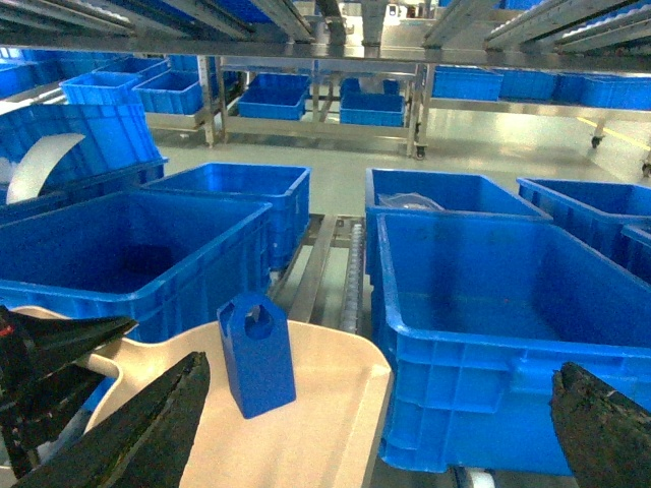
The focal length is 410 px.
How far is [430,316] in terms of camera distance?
72.2 cm

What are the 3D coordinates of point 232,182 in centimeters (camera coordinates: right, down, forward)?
(-28.3, -19.8, 114.7)

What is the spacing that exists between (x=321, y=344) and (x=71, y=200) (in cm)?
68.7

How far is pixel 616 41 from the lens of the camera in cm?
75.8

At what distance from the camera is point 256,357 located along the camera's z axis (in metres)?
0.29

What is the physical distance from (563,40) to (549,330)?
654 mm

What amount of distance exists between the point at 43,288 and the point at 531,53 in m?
1.06

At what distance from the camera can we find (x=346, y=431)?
0.29m

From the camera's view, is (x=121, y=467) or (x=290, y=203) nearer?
(x=121, y=467)

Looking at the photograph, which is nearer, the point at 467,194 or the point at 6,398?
the point at 6,398

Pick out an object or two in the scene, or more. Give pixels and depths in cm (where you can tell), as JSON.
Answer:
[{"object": "tray", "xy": [326, 426], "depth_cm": 29.9}, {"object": "latter", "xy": [488, 336]}]

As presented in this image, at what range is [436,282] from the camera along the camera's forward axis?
772 mm

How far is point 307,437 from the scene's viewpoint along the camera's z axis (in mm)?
289

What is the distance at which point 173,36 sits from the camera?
100.6 centimetres

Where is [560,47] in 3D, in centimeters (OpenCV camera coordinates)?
(51.4, -46.4, 90.9)

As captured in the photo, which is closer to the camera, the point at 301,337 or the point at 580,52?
the point at 301,337

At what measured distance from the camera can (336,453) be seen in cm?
27.7

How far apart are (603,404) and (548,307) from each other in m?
0.68
